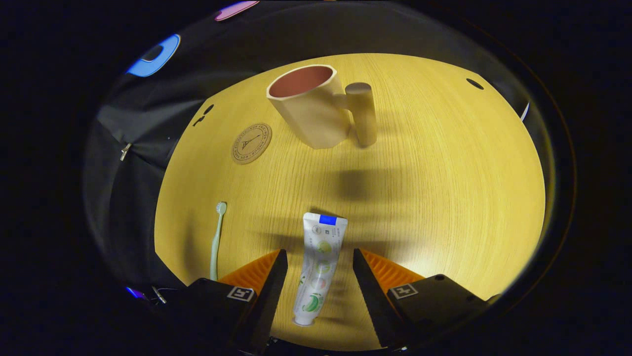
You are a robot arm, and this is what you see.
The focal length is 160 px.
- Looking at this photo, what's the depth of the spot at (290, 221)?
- About 18.7cm from the camera.
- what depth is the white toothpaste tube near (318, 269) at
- Depth: 13.5cm.
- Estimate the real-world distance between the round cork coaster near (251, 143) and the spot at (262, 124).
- About 4.7cm.
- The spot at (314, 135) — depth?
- Looks like 18.6cm.
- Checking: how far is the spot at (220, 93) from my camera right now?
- I'd say 44.1cm.
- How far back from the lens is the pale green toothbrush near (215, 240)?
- Estimated at 20.7cm.
